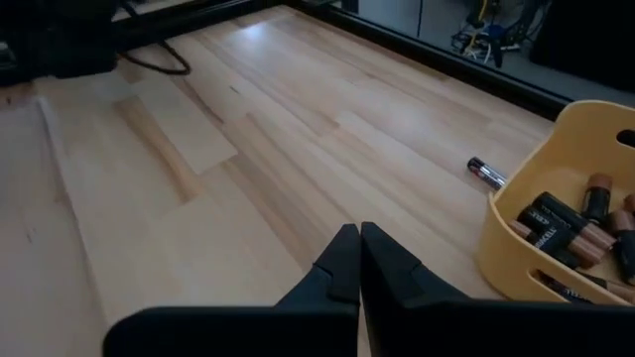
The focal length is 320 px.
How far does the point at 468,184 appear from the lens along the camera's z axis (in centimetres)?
25.3

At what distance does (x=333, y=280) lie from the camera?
66 mm

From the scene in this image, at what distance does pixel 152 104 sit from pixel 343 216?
260mm

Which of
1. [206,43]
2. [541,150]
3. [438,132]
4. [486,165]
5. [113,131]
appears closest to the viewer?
[541,150]

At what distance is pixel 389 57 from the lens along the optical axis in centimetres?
41.0

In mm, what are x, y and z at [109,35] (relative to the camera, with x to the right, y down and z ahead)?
(-217, -149, 328)

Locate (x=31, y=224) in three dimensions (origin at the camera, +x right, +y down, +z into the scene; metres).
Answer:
(-0.221, 0.034, 0.244)

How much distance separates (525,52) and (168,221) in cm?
258.6

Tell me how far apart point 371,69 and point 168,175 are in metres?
0.258

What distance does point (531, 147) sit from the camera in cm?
28.1

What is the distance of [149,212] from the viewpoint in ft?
0.812

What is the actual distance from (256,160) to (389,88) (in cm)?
17.3

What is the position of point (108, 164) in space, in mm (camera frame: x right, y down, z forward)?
(-191, -14, 288)

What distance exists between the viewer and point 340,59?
411 mm

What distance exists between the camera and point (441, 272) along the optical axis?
20.3 centimetres

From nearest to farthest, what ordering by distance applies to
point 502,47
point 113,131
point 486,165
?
point 486,165, point 113,131, point 502,47

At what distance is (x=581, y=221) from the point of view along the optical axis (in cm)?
20.6

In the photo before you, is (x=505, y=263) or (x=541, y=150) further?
(x=541, y=150)

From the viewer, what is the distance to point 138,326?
0.036 m

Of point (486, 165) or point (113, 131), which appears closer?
point (486, 165)

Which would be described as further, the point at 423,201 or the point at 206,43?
the point at 206,43

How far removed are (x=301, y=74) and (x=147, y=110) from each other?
0.176 meters

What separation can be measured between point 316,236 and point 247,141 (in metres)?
0.126
